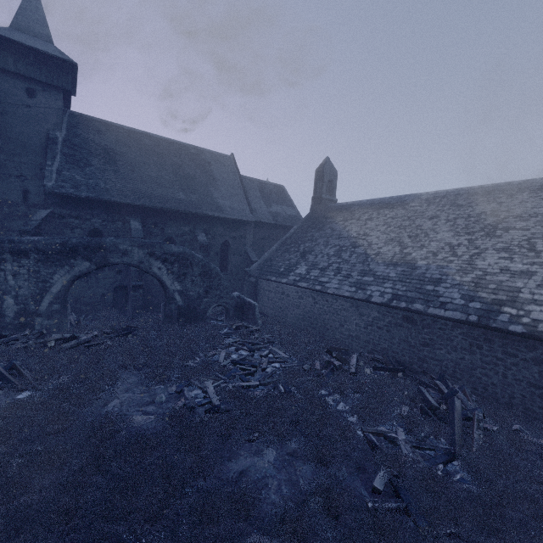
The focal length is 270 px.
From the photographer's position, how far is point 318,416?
295 inches

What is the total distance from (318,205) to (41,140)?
19.2 meters

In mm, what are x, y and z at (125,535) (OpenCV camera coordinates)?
(-2253, 4091, 4203)

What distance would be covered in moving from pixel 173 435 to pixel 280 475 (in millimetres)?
2826

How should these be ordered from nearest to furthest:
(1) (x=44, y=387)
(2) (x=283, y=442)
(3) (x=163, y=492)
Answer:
(3) (x=163, y=492) → (2) (x=283, y=442) → (1) (x=44, y=387)

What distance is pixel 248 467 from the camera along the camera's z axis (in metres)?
5.89

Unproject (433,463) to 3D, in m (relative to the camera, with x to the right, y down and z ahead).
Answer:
(3.73, 4.41, 6.23)

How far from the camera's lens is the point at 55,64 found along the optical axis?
53.8ft

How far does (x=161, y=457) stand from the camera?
5723 millimetres

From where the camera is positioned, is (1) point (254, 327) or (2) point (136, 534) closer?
(2) point (136, 534)

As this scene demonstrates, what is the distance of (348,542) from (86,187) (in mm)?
19283

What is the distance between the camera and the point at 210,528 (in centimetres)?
436

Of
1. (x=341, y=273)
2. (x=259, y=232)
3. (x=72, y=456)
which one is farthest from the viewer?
(x=259, y=232)

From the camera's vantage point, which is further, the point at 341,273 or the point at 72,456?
the point at 341,273

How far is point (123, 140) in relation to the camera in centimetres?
1952

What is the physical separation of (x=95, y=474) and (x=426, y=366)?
1090 centimetres

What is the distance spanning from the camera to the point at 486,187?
14367 millimetres

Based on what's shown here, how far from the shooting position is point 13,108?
1559 centimetres

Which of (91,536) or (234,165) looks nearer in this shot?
(91,536)

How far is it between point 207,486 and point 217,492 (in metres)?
0.28

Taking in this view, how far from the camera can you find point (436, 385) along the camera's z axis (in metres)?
9.40

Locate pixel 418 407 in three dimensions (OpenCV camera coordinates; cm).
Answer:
(453, 419, 836)

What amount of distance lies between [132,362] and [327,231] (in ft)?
48.2
